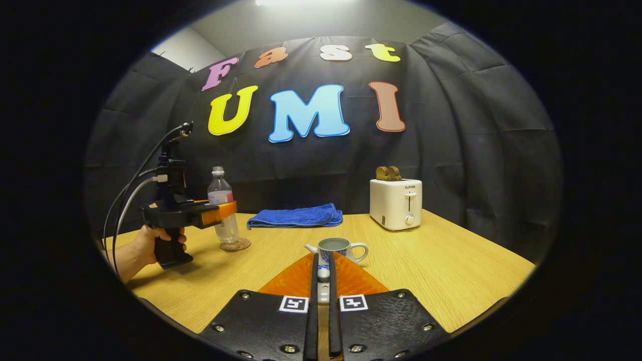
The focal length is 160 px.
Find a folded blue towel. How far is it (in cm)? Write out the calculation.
Pixel: (296, 217)
Opposite edges: (252, 217), (342, 214)
Span in pixels = √((342 − 252)² + (217 − 214)²) = 90 px
Physical span ≈ 34.8 cm
Depth = focal length × physical span ÷ span in pixels = 160 × 34.8 ÷ 90 = 61.9 cm
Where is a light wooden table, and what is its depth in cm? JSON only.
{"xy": [441, 260], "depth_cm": 22.3}
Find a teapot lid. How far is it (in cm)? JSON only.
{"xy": [324, 273], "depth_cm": 10.1}
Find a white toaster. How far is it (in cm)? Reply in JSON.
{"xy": [396, 203], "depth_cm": 42.2}
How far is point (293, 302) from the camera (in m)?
0.060
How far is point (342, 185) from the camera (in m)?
0.677
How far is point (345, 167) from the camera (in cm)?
66.9
